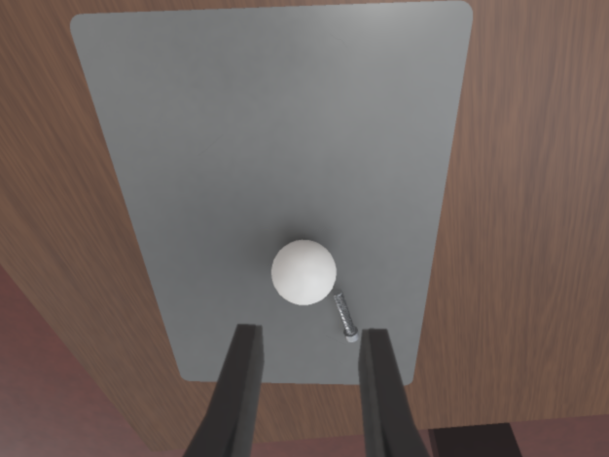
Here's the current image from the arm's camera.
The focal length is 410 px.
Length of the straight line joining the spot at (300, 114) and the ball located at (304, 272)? 12.5 cm
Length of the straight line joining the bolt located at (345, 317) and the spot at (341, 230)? 9.8 cm
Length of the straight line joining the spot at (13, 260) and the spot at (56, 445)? 203.0 cm
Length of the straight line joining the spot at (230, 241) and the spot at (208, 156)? 8.6 cm
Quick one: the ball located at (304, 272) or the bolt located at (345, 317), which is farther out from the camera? the bolt
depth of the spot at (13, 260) 41.3 cm
